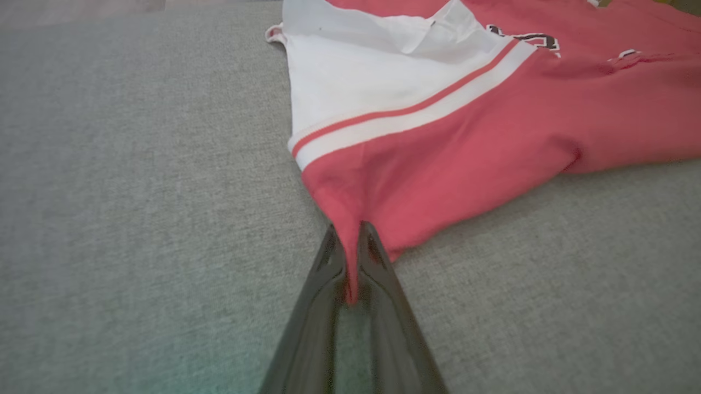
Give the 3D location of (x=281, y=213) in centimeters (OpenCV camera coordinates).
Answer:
(-2.6, 0.2, 10.2)

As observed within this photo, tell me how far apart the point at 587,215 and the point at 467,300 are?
7.5 cm

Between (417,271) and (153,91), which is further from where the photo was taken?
(153,91)

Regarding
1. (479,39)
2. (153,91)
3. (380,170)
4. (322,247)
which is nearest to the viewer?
(322,247)

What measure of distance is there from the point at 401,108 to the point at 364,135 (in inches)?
1.09

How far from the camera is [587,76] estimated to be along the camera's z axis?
0.511ft

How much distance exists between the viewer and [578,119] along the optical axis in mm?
121

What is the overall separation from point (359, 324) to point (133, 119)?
136 millimetres

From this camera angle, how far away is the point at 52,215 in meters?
0.093

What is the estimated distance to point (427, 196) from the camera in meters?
0.107

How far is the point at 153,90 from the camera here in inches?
5.22

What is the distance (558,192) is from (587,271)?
37 millimetres

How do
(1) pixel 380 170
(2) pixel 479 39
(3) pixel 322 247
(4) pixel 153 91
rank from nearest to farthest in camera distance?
(3) pixel 322 247, (1) pixel 380 170, (4) pixel 153 91, (2) pixel 479 39

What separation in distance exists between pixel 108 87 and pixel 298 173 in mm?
117

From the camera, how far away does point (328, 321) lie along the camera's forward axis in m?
0.066

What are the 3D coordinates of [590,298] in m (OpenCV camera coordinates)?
(0.092, 0.034, 0.098)

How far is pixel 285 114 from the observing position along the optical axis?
5.11 inches

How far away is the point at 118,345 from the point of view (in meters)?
0.076

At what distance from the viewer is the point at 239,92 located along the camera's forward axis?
13.5 cm

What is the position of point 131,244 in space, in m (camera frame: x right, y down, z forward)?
(-0.076, 0.013, 0.091)

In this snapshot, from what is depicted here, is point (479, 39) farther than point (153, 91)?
Yes

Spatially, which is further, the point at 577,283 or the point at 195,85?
the point at 195,85

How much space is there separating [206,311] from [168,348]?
0.55 inches
